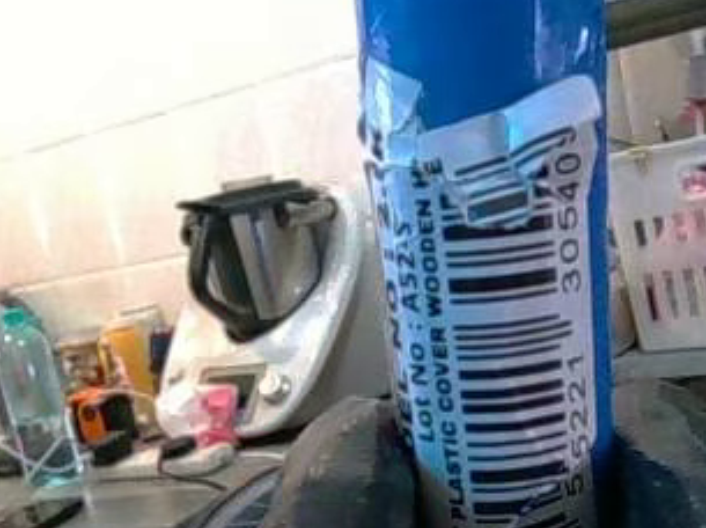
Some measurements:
[request] At what distance from the camera does the spot at (445, 420) appear?
[reply] 2.9 in
[request] The spot at (702, 255) is how far from the camera?
[reply] 33.9 in
[request] In this picture, how far from the camera is the spot at (480, 214)?
[reply] 2.7 in
[request] Now determine: the spot at (674, 330) or the spot at (498, 140), which is farther from the camera?
[reply] the spot at (674, 330)
